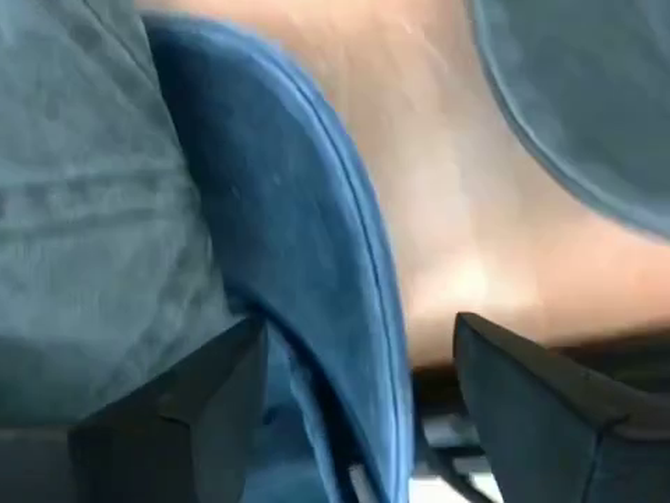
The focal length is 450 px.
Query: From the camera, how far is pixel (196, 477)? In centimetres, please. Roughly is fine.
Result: 6 centimetres
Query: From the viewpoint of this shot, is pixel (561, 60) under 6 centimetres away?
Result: Nope
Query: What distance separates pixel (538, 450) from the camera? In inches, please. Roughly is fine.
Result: 3 inches
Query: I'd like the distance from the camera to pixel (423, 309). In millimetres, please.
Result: 185 millimetres
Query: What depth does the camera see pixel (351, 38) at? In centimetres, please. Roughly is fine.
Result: 12 centimetres
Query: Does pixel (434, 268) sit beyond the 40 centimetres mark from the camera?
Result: Nope
